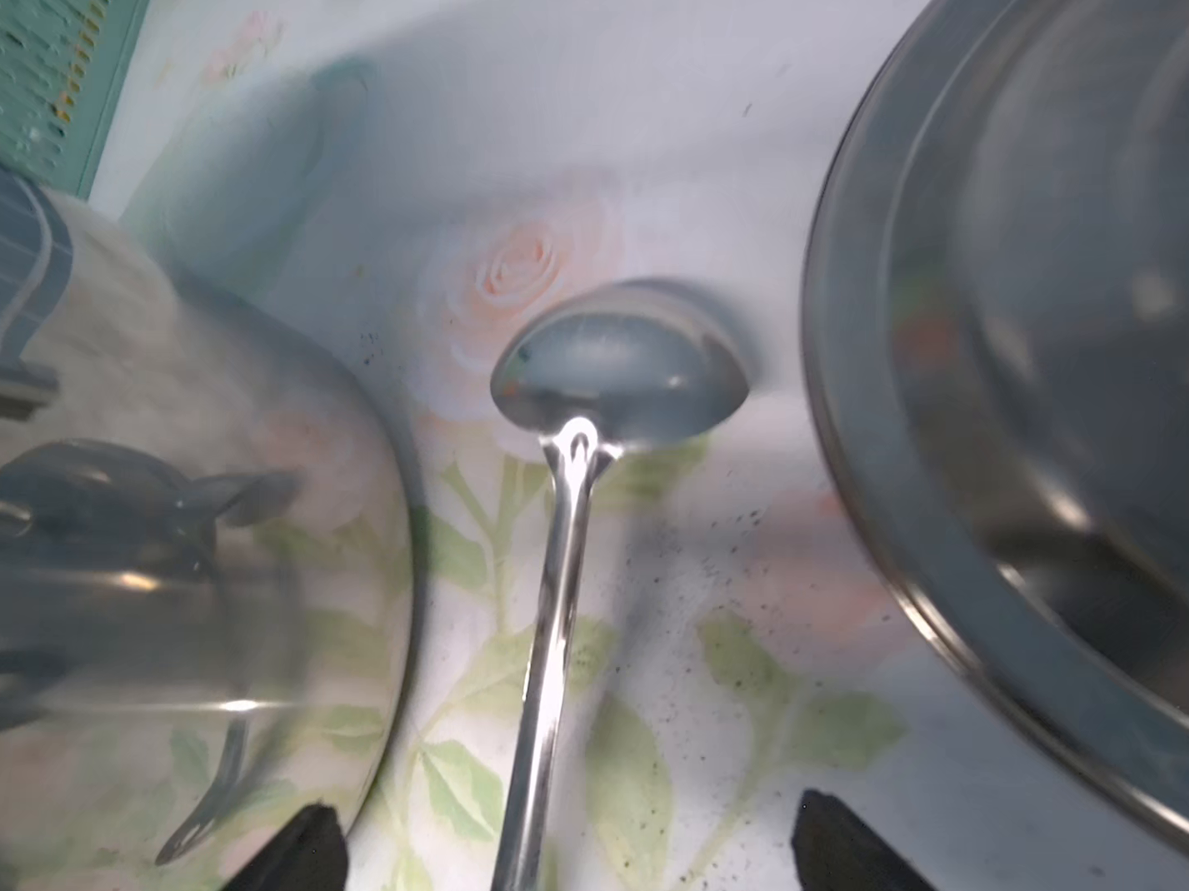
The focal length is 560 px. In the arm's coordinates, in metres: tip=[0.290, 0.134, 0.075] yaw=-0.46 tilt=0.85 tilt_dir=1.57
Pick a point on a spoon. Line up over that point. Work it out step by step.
Spoon: at (615, 377)
Going straight down, the gripper lands at: (668, 768)
Error right in the picture ≈ 0.003 m
Error up in the picture ≈ 0.089 m
Picture right, in the arm's axes = (cos(yaw), sin(yaw)) = (cos(-0.46), sin(-0.46)) = (0.896, -0.444)
Picture up, in the arm's axes = (-sin(yaw), cos(yaw)) = (0.444, 0.896)
Move = error right · picture right + error up · picture up = 0.003 · (0.896, -0.444) + 0.089 · (0.444, 0.896) = (0.042, 0.078) m
Goal = tip + move = (0.290, 0.134) + (0.042, 0.078) = (0.332, 0.212) m
Distance to move = √(0.042² + 0.078²) = 0.089 m
Lined up before moving (within 0.02 m)? 0.089 ≥ 0.02, so no
